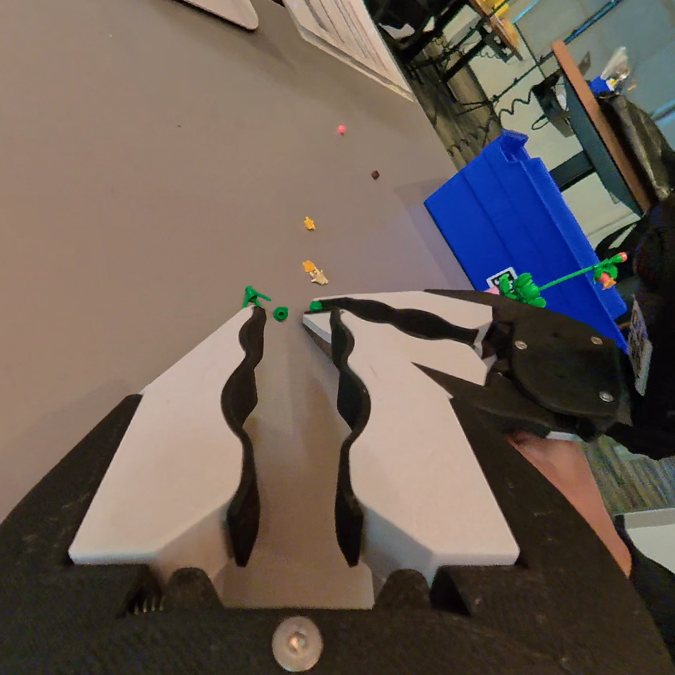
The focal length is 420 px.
Operator: When you look at this photo, can you tell me which of the two, pixel column 115, row 477 or pixel column 588, row 139, is positioned farther away from the camera that took it?
[A] pixel column 115, row 477
[B] pixel column 588, row 139
Robot: B
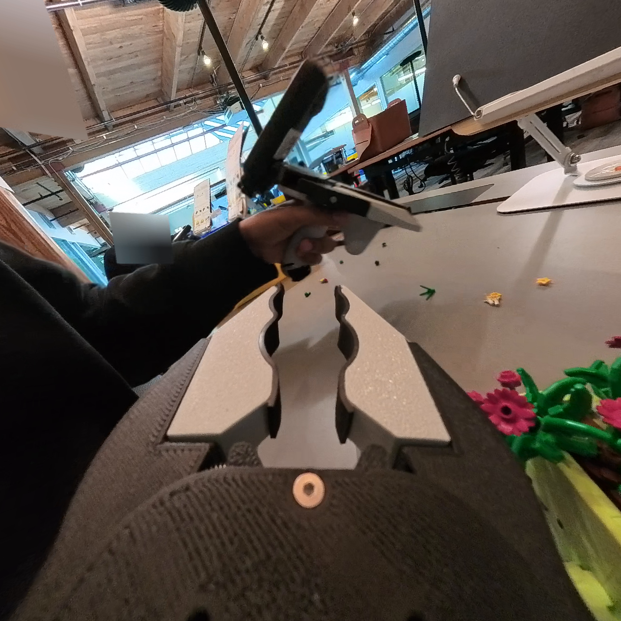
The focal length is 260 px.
Operator: When you look at this photo, can you tell me which of the two, pixel column 49, row 478 or pixel column 468, row 12, is positioned farther away from the camera that took it?
[A] pixel column 49, row 478
[B] pixel column 468, row 12
Robot: B
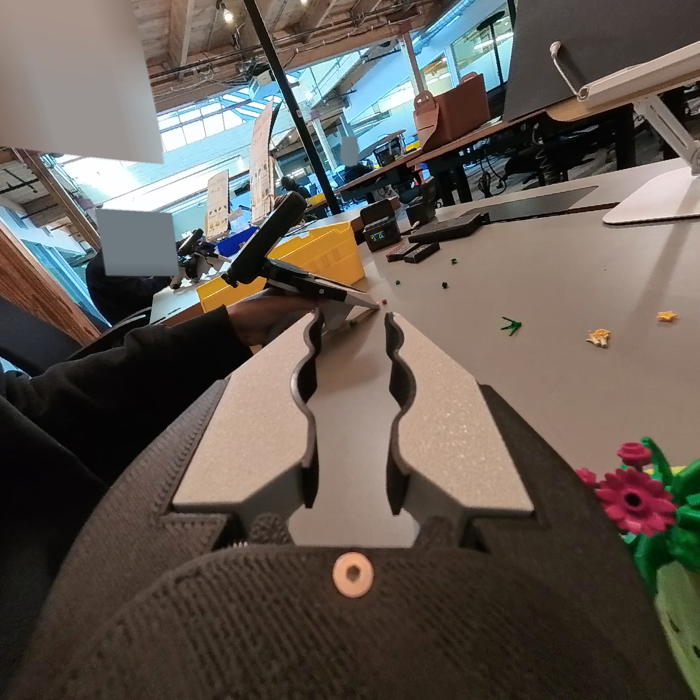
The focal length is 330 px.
Operator: When you look at this photo, can you tell me which of the two, pixel column 166, row 480 or pixel column 294, row 182, is positioned farther away from the camera that took it?
[A] pixel column 294, row 182
[B] pixel column 166, row 480
Robot: A
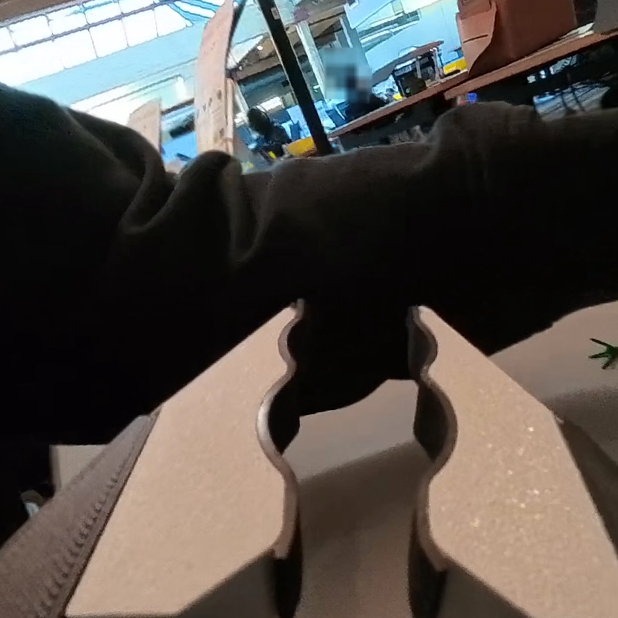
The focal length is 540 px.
Operator: When you look at this photo, can you tell me which of the two, pixel column 30, row 377 or pixel column 504, row 257, is positioned farther away from the camera that took it?
[A] pixel column 504, row 257
[B] pixel column 30, row 377
Robot: B
